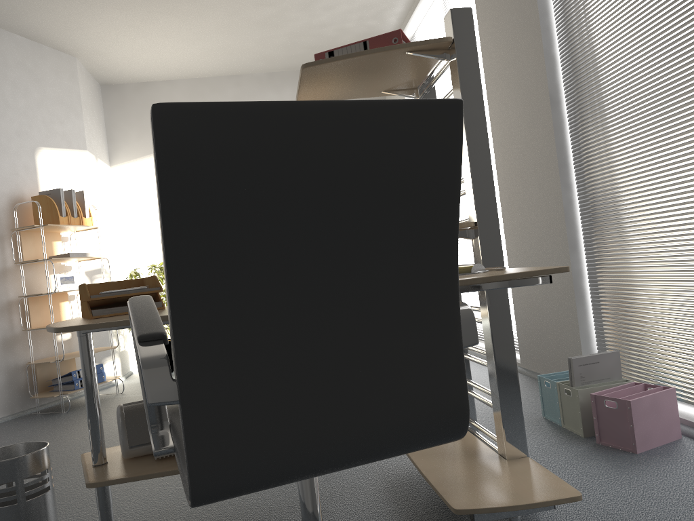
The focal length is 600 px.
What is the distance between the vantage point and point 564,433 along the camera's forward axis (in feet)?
8.22

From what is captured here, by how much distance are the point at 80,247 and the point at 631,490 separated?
4721mm

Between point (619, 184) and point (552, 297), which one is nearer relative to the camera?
point (619, 184)

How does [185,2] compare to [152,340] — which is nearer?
[152,340]

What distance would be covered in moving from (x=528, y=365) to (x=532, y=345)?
16 centimetres

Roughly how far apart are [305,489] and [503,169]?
2.96m

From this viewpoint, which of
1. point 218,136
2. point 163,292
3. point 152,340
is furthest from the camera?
point 163,292

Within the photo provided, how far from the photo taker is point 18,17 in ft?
15.0

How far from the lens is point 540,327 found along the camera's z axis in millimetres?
3494

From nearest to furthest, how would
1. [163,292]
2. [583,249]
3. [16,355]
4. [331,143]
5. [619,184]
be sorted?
[331,143], [619,184], [583,249], [16,355], [163,292]

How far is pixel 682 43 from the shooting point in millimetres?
2194

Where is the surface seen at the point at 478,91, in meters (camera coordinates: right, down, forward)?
(0.41, -0.53, 1.90)

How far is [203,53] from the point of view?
18.8ft

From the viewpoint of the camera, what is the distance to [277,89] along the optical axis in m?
6.50

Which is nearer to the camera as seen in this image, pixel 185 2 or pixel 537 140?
pixel 537 140

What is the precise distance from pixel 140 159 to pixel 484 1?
3.99 m

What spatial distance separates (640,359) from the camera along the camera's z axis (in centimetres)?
268

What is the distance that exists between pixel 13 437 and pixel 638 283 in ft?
12.1

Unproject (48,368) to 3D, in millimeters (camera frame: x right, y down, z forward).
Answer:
(-2323, 841, 4677)

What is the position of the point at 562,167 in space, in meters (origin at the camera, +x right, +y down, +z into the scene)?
(1.10, -0.48, 3.07)

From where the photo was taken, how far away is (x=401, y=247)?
0.99 m

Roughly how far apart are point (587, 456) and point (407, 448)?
1.46 m

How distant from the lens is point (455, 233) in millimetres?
1023
